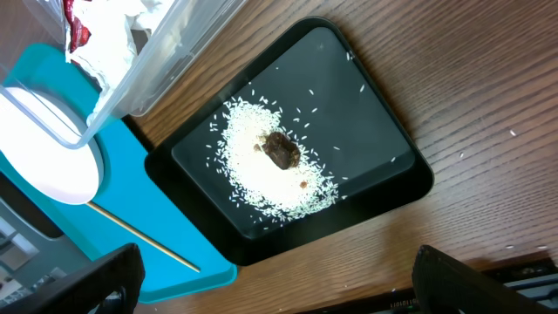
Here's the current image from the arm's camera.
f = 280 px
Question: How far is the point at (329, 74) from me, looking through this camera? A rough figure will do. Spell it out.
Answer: Twenty-six centimetres.

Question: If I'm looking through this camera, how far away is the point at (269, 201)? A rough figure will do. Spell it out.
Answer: Thirty-five centimetres.

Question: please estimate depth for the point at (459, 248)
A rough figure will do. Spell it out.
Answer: Thirty-one centimetres.

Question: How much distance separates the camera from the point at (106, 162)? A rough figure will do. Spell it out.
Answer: Forty-one centimetres.

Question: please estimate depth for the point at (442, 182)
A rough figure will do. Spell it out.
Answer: Twenty-eight centimetres.

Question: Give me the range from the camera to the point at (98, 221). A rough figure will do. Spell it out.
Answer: Forty-eight centimetres.

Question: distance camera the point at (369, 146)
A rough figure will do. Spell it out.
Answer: Twenty-nine centimetres.

